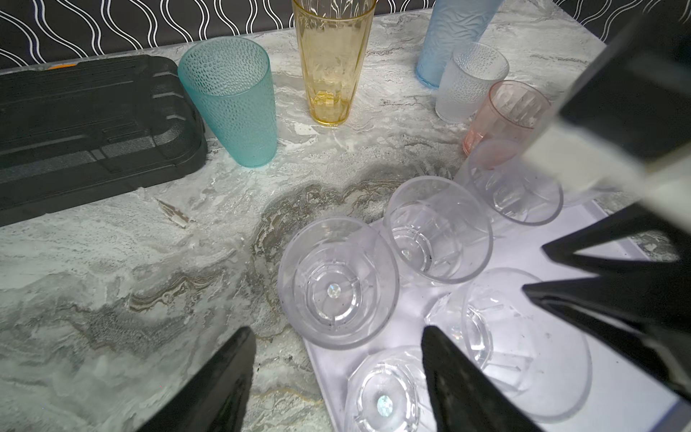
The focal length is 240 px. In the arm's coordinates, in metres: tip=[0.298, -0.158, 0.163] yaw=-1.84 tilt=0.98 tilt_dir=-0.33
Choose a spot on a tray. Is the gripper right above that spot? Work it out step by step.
Tray: at (613, 404)
Spot straight below the gripper: (326, 345)
Error right in the picture ≈ 0.261 m
Error up in the picture ≈ -0.045 m
Picture right, in the arm's axes = (cos(yaw), sin(yaw)) = (cos(-1.84), sin(-1.84)) = (-0.266, -0.964)
Picture up, in the arm's axes = (-sin(yaw), cos(yaw)) = (0.964, -0.266)
Move = error right × picture right + error up × picture up = 0.261 × (-0.266, -0.964) + (-0.045) × (0.964, -0.266) = (-0.113, -0.240) m
Target = tip + move = (0.298, -0.158) + (-0.113, -0.240) = (0.185, -0.398) m
Distance to move = √((-0.113)² + (-0.240)²) = 0.265 m
Lined up (within 0.02 m)? 0.265 ≥ 0.02, so no
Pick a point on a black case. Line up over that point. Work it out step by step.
Black case: at (102, 125)
Spot straight below the gripper: (326, 345)
Error right in the picture ≈ -0.228 m
Error up in the picture ≈ 0.178 m
Picture right, in the arm's axes = (cos(yaw), sin(yaw)) = (cos(-1.84), sin(-1.84)) = (-0.266, -0.964)
Picture up, in the arm's axes = (-sin(yaw), cos(yaw)) = (0.964, -0.266)
Move = error right × picture right + error up × picture up = -0.228 × (-0.266, -0.964) + 0.178 × (0.964, -0.266) = (0.232, 0.172) m
Target = tip + move = (0.298, -0.158) + (0.232, 0.172) = (0.530, 0.014) m
Distance to move = √(0.232² + 0.172²) = 0.289 m
Lined up before moving (within 0.02 m)? 0.289 ≥ 0.02, so no
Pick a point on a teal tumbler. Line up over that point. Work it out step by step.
Teal tumbler: at (224, 69)
Spot straight below the gripper: (326, 345)
Error right in the picture ≈ -0.114 m
Error up in the picture ≈ 0.232 m
Picture right, in the arm's axes = (cos(yaw), sin(yaw)) = (cos(-1.84), sin(-1.84)) = (-0.266, -0.964)
Picture up, in the arm's axes = (-sin(yaw), cos(yaw)) = (0.964, -0.266)
Move = error right × picture right + error up × picture up = -0.114 × (-0.266, -0.964) + 0.232 × (0.964, -0.266) = (0.254, 0.048) m
Target = tip + move = (0.298, -0.158) + (0.254, 0.048) = (0.552, -0.110) m
Distance to move = √(0.254² + 0.048²) = 0.258 m
Lined up before moving (within 0.02 m)? 0.258 ≥ 0.02, so no
